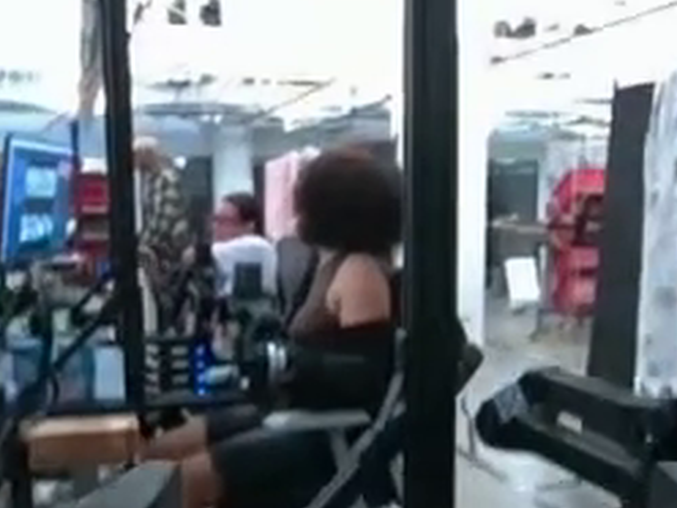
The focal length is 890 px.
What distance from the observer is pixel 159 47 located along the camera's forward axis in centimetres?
513.3

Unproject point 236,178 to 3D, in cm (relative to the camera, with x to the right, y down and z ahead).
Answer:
(-60.0, -43.0, 530.0)

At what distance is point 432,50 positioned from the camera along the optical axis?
0.699 m

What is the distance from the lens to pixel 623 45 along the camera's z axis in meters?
4.963

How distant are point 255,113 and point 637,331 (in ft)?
8.621

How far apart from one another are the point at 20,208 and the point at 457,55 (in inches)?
91.47

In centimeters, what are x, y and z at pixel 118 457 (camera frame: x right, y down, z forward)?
(-41.7, 38.7, 165.5)

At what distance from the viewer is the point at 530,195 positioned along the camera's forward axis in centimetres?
522.3

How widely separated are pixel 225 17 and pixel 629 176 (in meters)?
2.526

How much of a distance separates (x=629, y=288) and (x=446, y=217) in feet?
10.566

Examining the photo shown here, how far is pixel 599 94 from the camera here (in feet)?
16.606

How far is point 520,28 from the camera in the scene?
496.8cm

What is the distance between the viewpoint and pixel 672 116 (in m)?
3.388

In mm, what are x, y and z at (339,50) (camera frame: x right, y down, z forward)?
(11, -1156, 5249)

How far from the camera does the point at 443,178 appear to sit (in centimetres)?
70.4

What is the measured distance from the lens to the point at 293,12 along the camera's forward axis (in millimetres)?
5185
